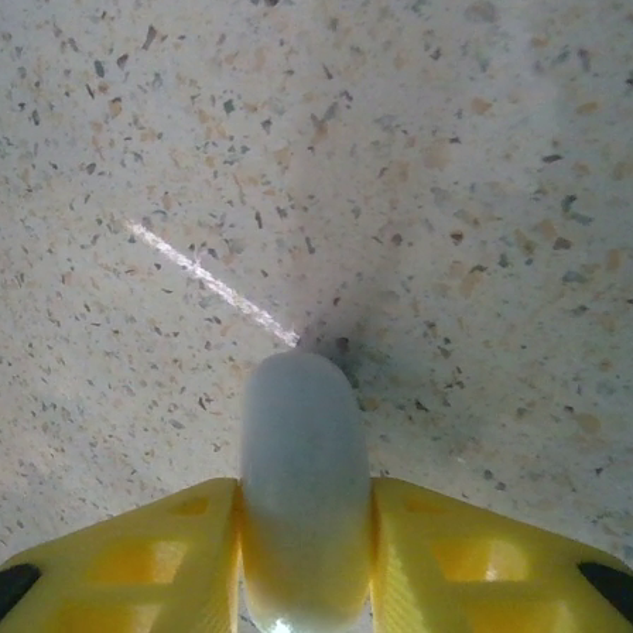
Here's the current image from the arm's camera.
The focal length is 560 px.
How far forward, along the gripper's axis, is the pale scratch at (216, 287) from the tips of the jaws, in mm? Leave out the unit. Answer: 44
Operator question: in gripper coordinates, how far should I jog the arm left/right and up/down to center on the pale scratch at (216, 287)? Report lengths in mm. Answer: 19 left; 20 up
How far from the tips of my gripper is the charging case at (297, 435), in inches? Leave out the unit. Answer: 0.6
